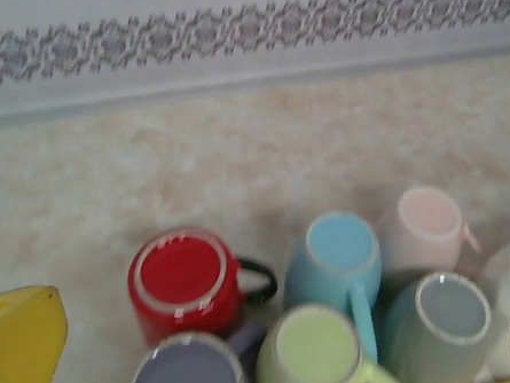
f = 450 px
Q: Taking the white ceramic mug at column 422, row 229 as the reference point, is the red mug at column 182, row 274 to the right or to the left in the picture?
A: left
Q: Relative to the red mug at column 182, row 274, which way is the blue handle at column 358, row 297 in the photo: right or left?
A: right
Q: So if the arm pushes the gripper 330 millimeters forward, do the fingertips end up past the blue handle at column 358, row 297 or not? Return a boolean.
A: True
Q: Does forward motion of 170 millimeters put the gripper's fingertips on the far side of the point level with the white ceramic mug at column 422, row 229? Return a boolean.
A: False
